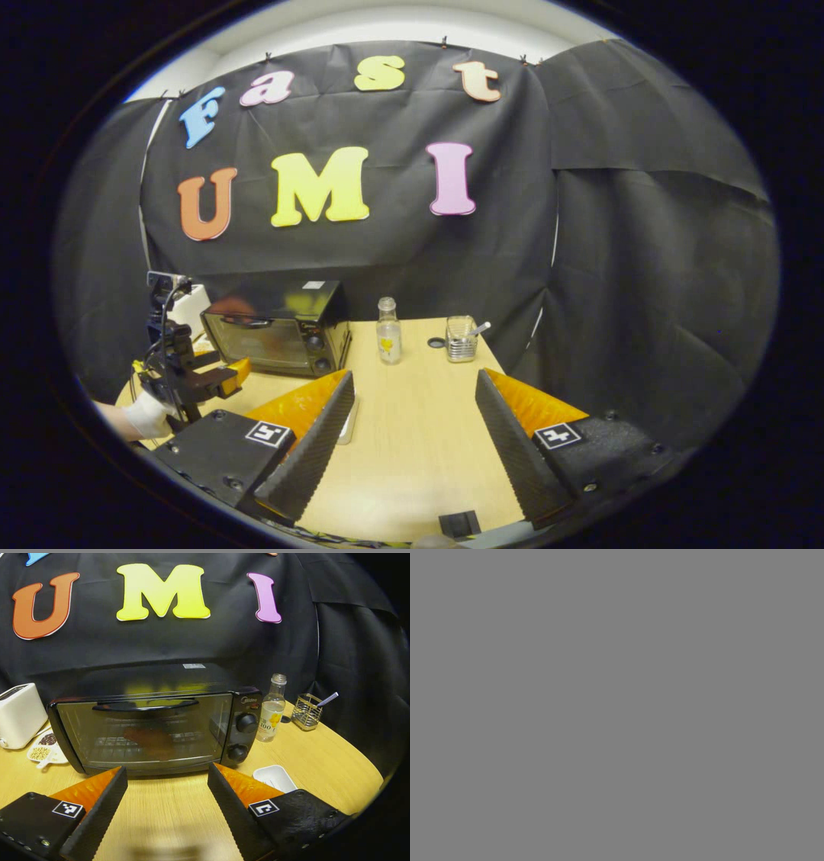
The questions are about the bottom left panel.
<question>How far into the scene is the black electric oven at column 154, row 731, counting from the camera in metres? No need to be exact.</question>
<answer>0.23</answer>
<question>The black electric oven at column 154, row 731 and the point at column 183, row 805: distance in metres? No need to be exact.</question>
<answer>0.15</answer>
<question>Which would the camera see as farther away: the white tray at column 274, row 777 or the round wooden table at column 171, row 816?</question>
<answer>white tray</answer>
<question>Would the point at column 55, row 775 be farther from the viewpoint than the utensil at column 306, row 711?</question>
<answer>no</answer>
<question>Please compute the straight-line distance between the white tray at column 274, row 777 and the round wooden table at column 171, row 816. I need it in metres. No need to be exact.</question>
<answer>0.20</answer>
